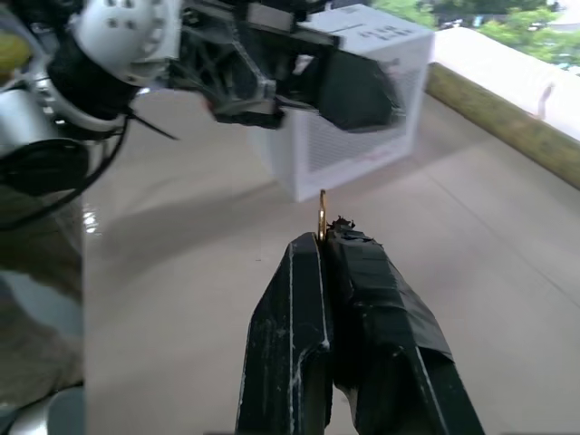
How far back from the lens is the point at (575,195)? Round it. About 0.38 meters
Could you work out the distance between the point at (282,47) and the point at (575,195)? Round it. About 0.40 meters
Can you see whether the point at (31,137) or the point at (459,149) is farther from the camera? The point at (459,149)
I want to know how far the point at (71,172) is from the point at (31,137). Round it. About 0.03 meters
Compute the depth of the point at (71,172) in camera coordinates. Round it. About 0.25 meters
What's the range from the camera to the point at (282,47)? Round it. About 0.16 meters
